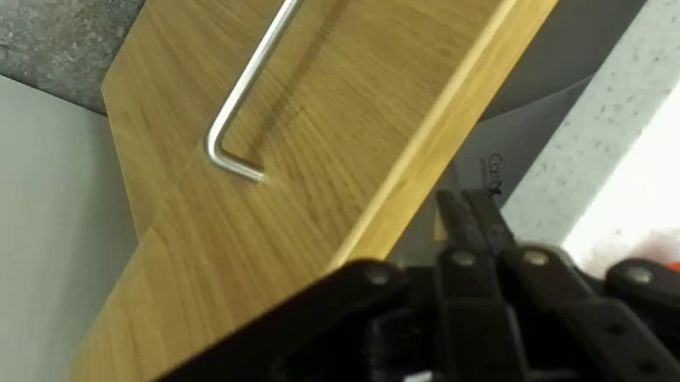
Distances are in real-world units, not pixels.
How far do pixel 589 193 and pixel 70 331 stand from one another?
44.3 centimetres

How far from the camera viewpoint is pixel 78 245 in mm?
629

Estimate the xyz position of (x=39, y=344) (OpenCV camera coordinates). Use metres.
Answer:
(-0.226, 0.115, 0.481)

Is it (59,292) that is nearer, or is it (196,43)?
(59,292)

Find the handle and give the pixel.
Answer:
[261,55]

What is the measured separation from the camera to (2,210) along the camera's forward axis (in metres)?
0.62

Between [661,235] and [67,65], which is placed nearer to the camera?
[661,235]

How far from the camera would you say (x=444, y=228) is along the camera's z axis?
14.9 centimetres

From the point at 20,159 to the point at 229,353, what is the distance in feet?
2.38

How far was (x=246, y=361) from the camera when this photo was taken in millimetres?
99

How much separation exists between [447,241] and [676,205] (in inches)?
4.71

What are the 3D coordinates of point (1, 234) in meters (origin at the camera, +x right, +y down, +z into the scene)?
(-0.312, 0.039, 0.583)

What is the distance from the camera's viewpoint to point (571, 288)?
0.383 feet

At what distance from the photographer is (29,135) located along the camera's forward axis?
2.649ft

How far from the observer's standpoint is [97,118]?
0.98 meters

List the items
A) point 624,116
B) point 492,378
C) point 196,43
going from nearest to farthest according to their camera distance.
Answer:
point 492,378, point 624,116, point 196,43

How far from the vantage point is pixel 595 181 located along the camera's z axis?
203 mm

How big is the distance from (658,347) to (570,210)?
0.12 metres
